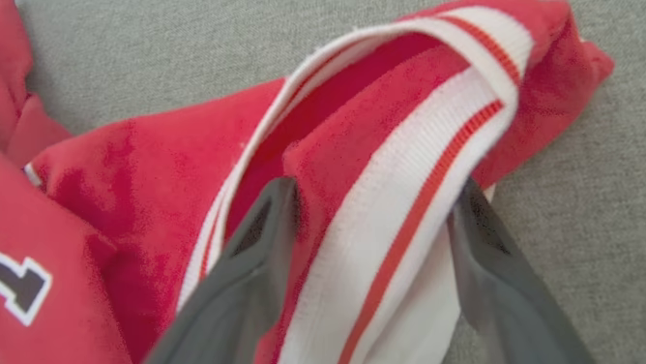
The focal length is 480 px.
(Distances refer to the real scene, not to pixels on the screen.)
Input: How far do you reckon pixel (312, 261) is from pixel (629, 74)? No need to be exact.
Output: They're about 10 centimeters apart.
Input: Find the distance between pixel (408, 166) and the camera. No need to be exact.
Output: Maybe 10 centimeters.
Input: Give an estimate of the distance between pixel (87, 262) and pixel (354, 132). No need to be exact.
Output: That's roughly 7 centimeters.
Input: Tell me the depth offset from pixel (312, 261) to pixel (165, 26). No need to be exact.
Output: 13 centimeters behind.
